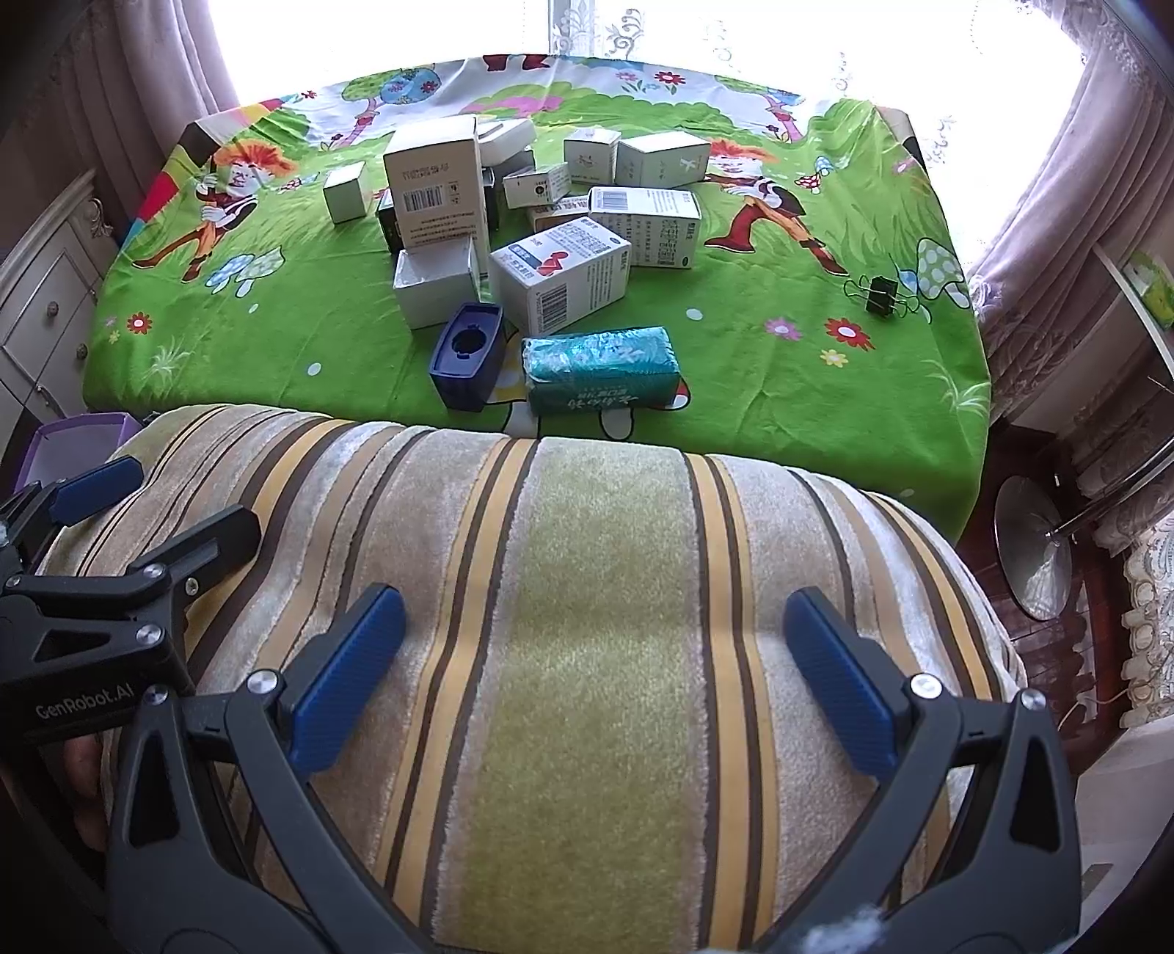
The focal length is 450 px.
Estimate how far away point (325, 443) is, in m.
0.146
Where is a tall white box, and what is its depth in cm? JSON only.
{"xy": [556, 276], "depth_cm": 20.9}
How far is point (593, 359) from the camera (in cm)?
19.6
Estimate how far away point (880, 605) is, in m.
0.111
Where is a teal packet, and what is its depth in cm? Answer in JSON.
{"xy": [601, 369], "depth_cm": 19.5}
